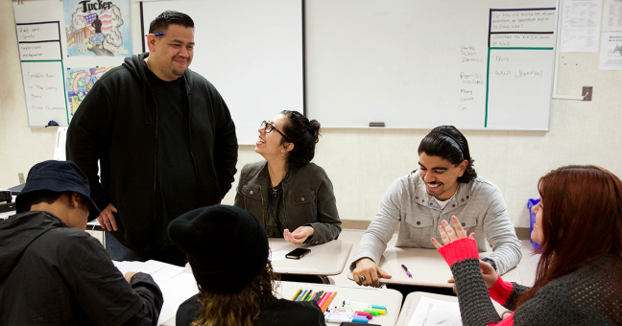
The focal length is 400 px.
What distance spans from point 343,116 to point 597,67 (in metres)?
2.33

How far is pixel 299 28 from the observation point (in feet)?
12.8

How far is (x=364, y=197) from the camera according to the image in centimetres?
418

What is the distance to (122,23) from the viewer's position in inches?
167

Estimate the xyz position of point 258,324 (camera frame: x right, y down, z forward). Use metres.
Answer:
(-0.13, 0.40, 0.99)

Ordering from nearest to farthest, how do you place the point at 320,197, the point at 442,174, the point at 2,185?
1. the point at 442,174
2. the point at 320,197
3. the point at 2,185

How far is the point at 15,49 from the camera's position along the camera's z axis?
462cm

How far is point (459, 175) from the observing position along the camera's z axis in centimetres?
191

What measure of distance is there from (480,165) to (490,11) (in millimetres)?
1421

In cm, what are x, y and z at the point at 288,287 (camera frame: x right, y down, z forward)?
(-9, 49, 159)

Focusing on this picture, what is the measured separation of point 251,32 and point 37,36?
251cm

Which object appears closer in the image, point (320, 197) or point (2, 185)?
point (320, 197)

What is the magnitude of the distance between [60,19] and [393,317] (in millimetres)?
4773

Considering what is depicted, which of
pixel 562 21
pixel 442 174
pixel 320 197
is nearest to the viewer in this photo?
pixel 442 174

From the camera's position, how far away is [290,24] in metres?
3.92

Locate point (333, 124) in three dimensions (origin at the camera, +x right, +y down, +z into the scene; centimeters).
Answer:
(23, -39, 407)

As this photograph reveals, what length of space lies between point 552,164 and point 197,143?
11.0 feet

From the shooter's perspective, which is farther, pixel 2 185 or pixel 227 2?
pixel 2 185

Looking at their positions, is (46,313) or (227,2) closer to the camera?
(46,313)

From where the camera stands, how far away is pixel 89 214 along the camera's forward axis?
1455 millimetres

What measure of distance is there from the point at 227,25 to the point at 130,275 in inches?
127

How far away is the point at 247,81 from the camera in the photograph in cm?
412

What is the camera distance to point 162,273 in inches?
66.4
